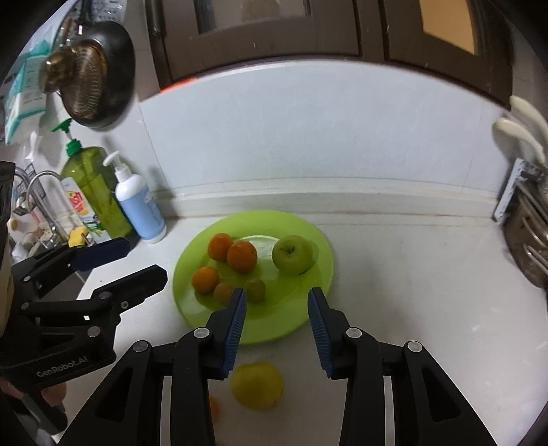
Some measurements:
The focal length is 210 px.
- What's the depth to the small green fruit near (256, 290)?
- 240 mm.
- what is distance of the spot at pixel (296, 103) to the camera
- 252 mm.
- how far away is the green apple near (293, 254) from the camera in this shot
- 246 mm.
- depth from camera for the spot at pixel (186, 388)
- 48 mm.
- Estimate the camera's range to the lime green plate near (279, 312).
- 230 mm.
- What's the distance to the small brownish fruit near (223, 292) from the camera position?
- 240 mm.
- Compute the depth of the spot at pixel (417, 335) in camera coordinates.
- 189 mm.
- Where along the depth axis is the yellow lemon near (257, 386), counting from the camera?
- 145 mm.
